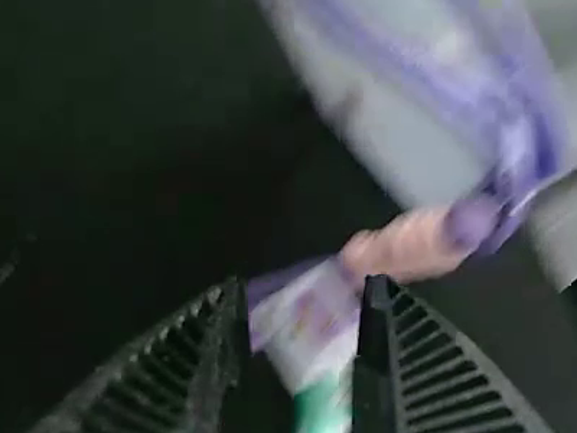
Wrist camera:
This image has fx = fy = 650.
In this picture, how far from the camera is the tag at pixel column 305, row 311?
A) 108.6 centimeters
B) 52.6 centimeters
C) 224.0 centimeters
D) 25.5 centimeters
D
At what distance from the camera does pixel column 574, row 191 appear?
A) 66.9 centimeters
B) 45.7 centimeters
B
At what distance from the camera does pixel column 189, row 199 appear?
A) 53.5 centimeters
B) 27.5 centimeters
B
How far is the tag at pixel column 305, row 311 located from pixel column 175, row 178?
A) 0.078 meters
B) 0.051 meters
A
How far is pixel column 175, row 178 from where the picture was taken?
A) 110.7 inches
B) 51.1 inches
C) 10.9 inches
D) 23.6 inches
C
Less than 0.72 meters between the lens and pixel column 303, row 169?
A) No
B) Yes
B
